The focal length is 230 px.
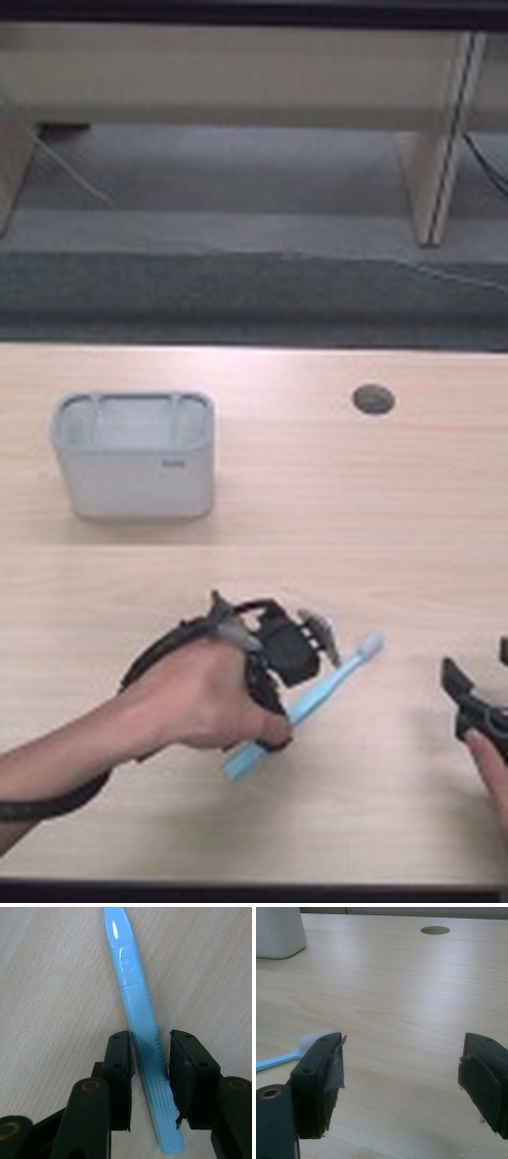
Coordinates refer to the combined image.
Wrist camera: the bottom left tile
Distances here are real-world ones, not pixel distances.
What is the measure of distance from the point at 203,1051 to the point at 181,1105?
2.1 cm

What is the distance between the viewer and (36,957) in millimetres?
105

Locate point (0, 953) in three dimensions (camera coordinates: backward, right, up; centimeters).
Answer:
(-10.4, -5.7, 3.6)

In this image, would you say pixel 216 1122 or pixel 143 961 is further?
pixel 143 961

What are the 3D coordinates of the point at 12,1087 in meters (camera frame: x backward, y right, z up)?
(-0.111, -0.055, -0.026)

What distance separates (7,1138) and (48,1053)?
60 millimetres

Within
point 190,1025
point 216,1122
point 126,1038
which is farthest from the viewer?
point 190,1025

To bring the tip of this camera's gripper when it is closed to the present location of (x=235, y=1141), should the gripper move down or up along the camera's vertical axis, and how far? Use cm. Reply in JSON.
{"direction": "down", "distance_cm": 2.0}

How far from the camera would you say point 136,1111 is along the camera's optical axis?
0.117m

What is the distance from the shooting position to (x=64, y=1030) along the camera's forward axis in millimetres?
110

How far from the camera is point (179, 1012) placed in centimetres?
11.2

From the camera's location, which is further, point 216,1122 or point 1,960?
point 1,960

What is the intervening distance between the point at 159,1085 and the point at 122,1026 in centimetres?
3.3

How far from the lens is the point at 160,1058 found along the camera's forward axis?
96mm

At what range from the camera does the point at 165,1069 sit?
101 mm

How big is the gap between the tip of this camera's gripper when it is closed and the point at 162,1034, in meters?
0.009

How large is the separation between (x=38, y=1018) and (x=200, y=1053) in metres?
0.075

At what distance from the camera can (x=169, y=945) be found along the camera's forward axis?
109 mm

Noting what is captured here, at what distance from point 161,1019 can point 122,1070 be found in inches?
1.97

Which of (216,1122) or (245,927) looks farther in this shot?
(245,927)

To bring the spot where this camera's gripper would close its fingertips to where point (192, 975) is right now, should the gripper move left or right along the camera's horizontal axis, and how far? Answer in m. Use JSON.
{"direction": "right", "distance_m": 0.020}

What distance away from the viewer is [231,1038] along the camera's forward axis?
4.55 inches

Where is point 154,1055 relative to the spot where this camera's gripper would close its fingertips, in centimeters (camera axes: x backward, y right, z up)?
(1.9, -0.1, -0.2)

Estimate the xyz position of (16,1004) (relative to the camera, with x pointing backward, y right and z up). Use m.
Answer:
(-0.107, -0.051, 0.013)

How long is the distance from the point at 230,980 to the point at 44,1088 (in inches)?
4.18

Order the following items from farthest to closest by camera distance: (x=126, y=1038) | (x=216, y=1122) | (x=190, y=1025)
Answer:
(x=190, y=1025) > (x=126, y=1038) > (x=216, y=1122)

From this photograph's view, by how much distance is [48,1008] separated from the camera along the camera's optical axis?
10.8 cm
